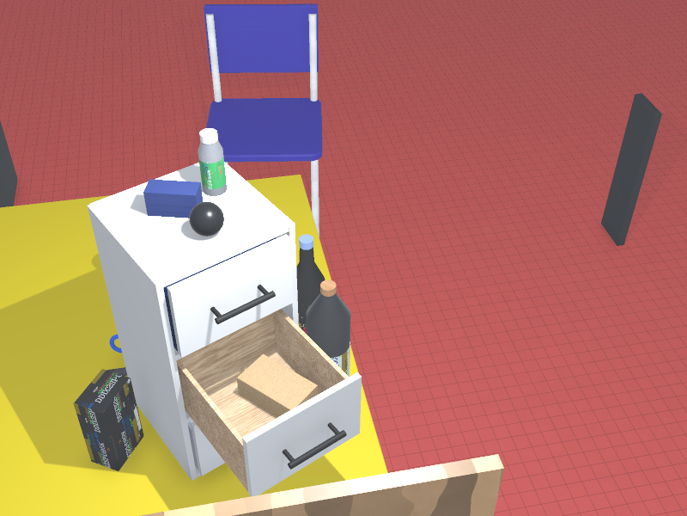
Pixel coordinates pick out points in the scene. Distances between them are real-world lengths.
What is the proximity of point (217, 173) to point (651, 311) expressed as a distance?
215.0 cm

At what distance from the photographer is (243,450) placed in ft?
4.338

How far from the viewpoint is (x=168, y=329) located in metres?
1.360

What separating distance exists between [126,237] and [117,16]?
156.71 inches

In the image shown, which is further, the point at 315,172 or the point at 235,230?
the point at 315,172

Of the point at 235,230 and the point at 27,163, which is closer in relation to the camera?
the point at 235,230

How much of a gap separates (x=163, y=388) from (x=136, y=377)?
6.76 inches

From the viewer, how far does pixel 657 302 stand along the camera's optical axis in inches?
122.65

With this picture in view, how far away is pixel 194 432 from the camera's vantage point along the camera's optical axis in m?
1.526

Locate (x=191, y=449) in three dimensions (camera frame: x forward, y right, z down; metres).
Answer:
(1.568, -0.285, 0.359)

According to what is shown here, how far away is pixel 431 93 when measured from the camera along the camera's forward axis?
4.300 m

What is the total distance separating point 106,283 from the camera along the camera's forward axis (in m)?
1.552

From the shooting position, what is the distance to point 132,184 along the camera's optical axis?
3664mm

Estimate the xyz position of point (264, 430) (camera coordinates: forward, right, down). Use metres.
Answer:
(1.304, -0.124, 0.269)

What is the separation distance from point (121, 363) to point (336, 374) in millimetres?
630

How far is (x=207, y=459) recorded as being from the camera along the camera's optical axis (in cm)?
159.6

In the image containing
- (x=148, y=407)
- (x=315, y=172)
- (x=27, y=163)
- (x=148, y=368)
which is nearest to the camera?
(x=148, y=368)

